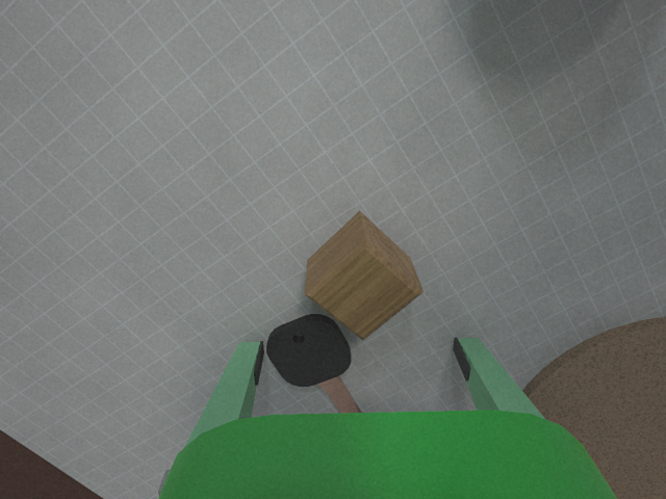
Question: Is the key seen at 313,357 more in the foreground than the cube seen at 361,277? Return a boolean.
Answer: False

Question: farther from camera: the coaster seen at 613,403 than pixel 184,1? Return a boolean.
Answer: True

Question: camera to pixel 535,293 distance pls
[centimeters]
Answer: 14 cm

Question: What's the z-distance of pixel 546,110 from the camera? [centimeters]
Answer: 11 cm

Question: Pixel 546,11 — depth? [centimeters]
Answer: 10 cm

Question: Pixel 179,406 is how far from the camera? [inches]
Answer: 6 in

